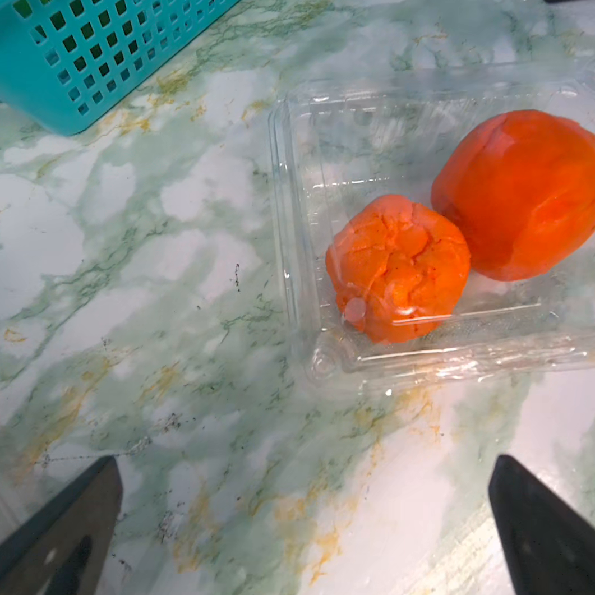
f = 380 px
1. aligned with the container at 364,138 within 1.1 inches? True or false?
False.
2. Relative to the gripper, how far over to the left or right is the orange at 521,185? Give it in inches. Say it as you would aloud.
Four inches right.
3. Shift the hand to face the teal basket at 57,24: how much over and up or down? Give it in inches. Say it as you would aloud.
Four inches left, four inches up.
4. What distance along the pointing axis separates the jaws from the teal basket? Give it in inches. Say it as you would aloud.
Six inches.
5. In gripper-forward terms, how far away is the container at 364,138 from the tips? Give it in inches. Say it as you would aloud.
Seven inches.
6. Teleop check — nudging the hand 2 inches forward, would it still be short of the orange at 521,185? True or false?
True.
